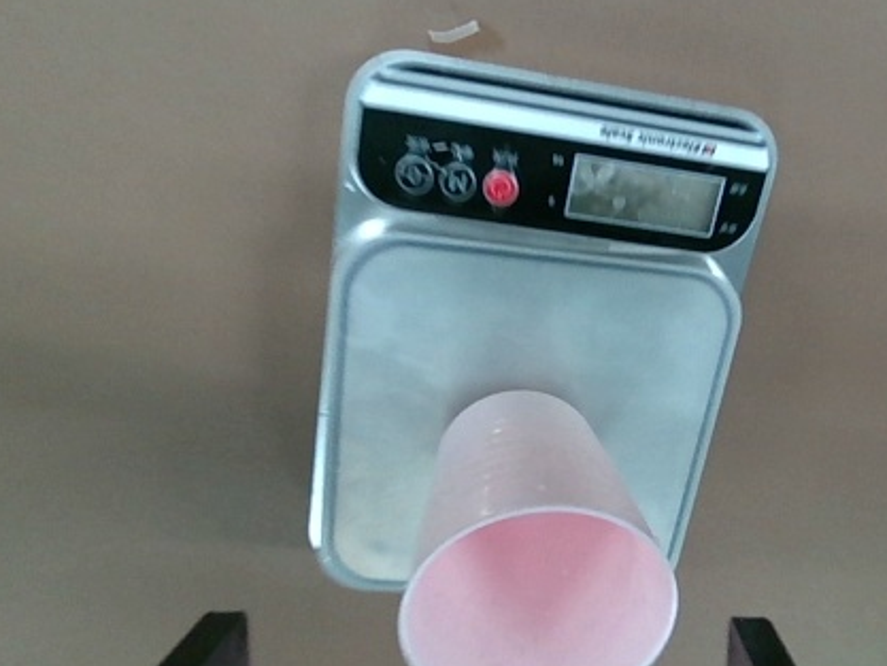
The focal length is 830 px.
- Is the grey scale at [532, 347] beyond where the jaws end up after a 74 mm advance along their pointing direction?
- yes
